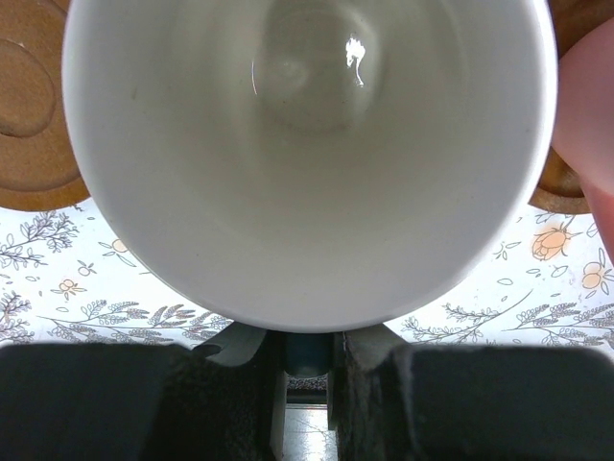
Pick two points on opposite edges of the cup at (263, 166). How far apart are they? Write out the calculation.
Physical size ~ 9.9 cm
Edge pixels: (79, 166), (541, 166)
Size in pixels = 541 - 79 = 462 px
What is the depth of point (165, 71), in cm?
10.2
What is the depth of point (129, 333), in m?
0.221
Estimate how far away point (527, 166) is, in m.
0.080
